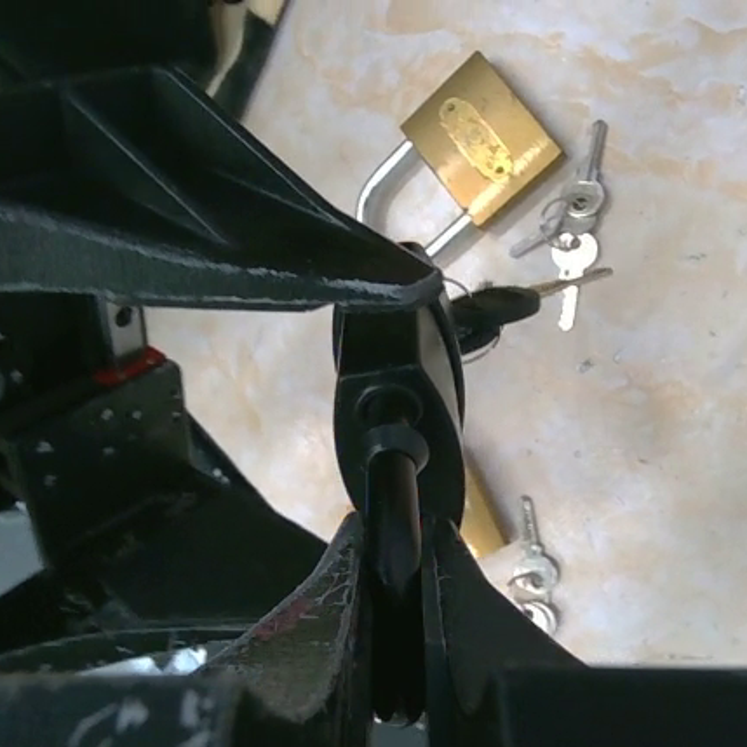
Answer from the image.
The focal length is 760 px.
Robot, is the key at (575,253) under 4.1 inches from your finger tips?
no
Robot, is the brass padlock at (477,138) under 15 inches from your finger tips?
yes
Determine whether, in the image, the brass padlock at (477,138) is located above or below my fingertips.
above
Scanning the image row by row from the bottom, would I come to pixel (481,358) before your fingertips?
no
